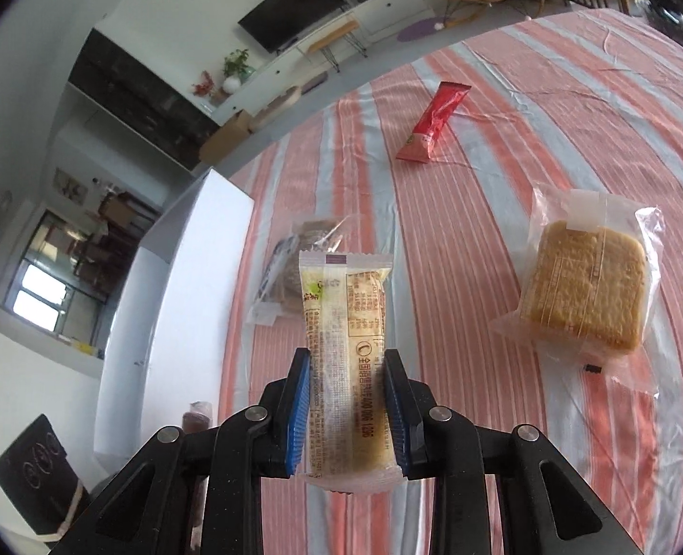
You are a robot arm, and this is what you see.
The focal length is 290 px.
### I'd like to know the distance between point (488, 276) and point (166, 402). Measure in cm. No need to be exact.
33

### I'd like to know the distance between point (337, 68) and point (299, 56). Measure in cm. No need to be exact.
36

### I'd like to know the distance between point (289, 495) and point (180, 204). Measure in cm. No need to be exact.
46

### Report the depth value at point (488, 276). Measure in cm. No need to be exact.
20

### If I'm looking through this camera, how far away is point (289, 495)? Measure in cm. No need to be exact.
20

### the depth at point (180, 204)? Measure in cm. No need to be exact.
44

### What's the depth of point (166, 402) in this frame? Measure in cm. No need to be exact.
25

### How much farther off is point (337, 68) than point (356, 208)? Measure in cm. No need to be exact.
177

